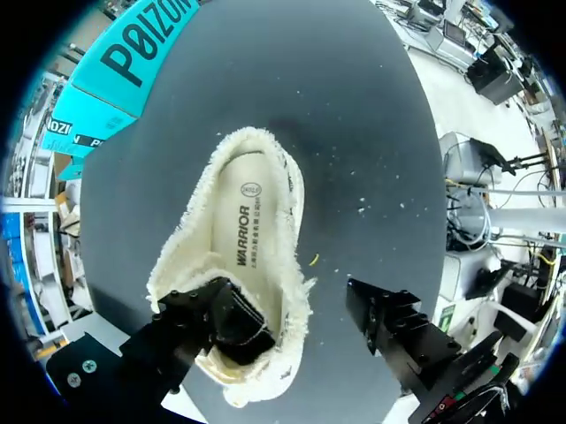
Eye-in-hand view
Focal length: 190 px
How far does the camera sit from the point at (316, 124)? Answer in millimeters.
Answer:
166 mm
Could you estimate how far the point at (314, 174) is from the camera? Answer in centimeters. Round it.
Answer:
17 cm
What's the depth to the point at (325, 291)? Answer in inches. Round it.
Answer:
7 in
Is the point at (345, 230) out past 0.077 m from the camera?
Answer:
Yes
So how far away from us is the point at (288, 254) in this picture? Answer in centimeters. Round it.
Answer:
9 cm
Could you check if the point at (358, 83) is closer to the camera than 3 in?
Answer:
No
